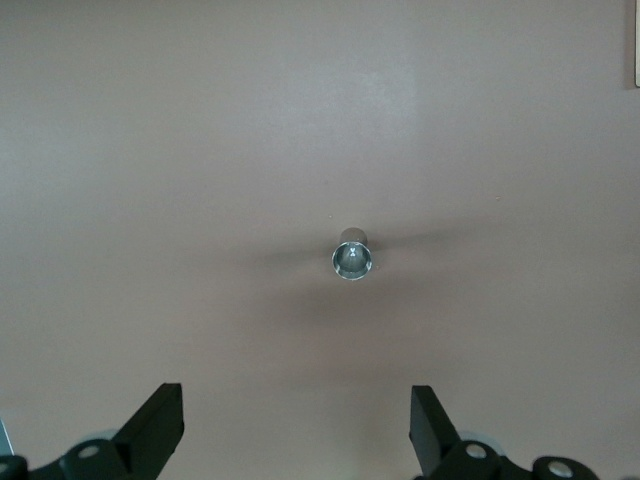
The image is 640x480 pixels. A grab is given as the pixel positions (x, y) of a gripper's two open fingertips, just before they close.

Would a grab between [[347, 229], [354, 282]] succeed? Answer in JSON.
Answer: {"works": true}

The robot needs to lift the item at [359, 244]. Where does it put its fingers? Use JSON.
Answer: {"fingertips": [[326, 254], [377, 255]]}

